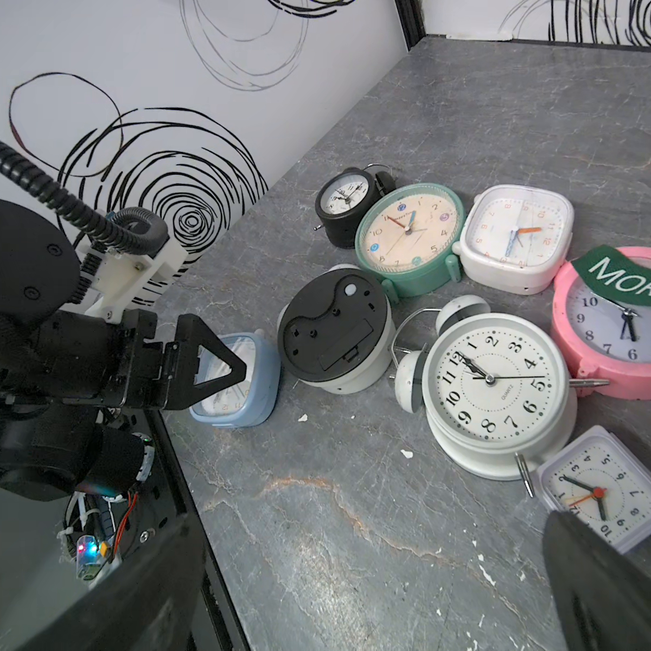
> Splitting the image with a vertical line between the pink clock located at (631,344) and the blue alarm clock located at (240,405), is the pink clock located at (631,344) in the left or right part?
right
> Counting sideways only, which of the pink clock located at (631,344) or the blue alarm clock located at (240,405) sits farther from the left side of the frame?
the pink clock
